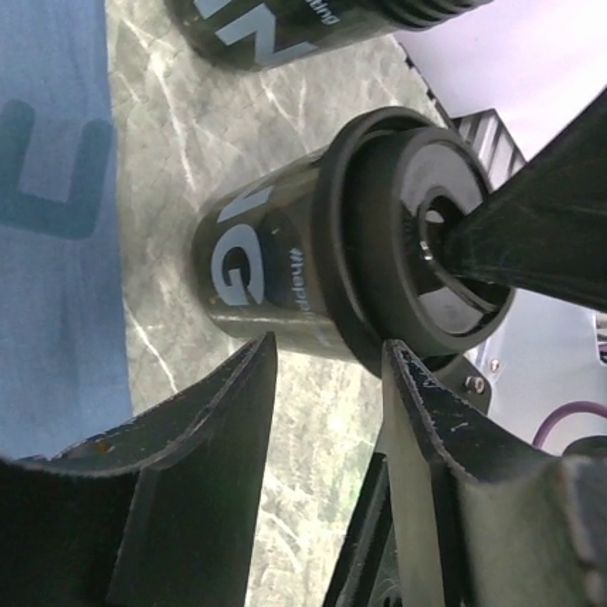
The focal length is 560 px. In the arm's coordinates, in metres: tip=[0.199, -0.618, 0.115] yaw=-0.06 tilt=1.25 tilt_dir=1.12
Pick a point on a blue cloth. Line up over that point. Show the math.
Blue cloth: pixel (13, 324)
Going straight down, the gripper lands at: (148, 359)
Gap right in the picture ≈ -0.050 m
Gap up in the picture ≈ 0.008 m
Picture right, in the arm's axes = (cos(yaw), sin(yaw)) = (cos(-0.06), sin(-0.06)) = (0.998, -0.060)
Picture up, in the arm's axes = (-sin(yaw), cos(yaw)) = (0.060, 0.998)
Move = gap right × picture right + gap up × picture up = -0.050 × (0.998, -0.060) + 0.008 × (0.060, 0.998) = (-0.049, 0.011) m
Goal = tip + move = (0.199, -0.618) + (-0.049, 0.011) = (0.150, -0.607) m
Length of the move = √((-0.049)² + 0.011²) = 0.050 m
Already lined up (within 0.02 m)? 0.050 ≥ 0.02, so no
